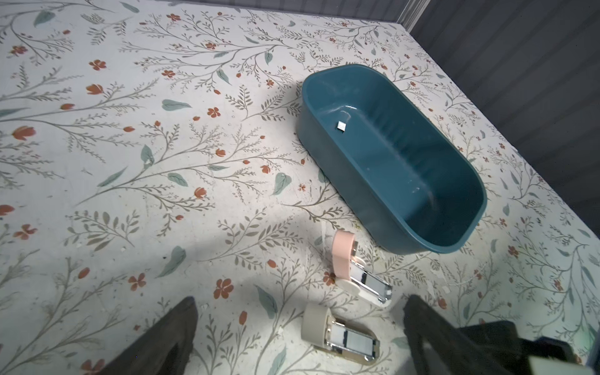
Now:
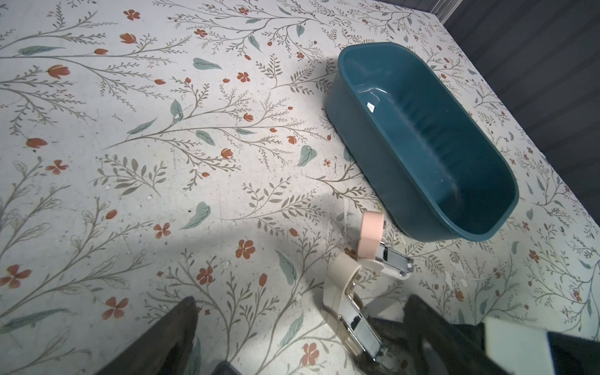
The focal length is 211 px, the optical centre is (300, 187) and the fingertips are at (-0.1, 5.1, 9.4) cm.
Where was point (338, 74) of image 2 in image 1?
[303, 101]
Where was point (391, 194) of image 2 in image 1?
[365, 212]
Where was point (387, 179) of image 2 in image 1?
[359, 198]
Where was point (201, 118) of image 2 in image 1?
[172, 160]
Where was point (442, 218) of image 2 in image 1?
[411, 235]
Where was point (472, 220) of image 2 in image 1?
[449, 224]
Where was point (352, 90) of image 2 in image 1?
[316, 118]
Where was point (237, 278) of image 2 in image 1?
[217, 320]
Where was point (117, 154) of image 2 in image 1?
[88, 210]
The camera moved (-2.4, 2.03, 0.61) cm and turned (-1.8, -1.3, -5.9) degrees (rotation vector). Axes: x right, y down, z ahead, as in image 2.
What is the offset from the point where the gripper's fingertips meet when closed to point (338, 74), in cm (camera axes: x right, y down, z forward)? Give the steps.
Match in image 1: (303, 101)
Lens distortion: small, but non-square pixels can throw off triangulation
Depth by eye ≈ 24.2 cm
Right of the camera ≈ 4.4 cm
Down from the camera ≈ -12.1 cm
Offset = (right, down, depth) - fingertips = (4.4, -12.1, 24.2) - (-0.1, 5.1, 9.4) = (4.5, -17.2, 14.8) cm
Between the fingers? no
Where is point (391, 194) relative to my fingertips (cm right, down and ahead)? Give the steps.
Match in image 1: (365, 212)
Lens distortion: small
With the camera's turn undone = (365, 212) rotated by (1.8, 1.3, 5.9) degrees = (367, 212)
Parallax in x = 367 - 391 = -24 px
Pixels from centre = 367 - 300 = 67 px
Depth = (focal length × move right - pixels from centre × move ahead) / parallax = (211 × (-2.4) - 67 × 0.61) / (-24) = (-506.4 - 40.87) / (-24) = -547.27 / (-24) = 22.8 cm
Right of the camera = (x - centre x) × depth / focal length = (391 - 300) × 22.8 / 211 = 9.8 cm
Down from the camera = (y - centre y) × depth / focal length = (194 - 187) × 22.8 / 211 = 0.8 cm
Offset = (right, down, depth) - fingertips = (9.8, 0.8, 22.8) - (-0.1, 5.1, 9.4) = (9.9, -4.3, 13.4) cm
Between the fingers? no
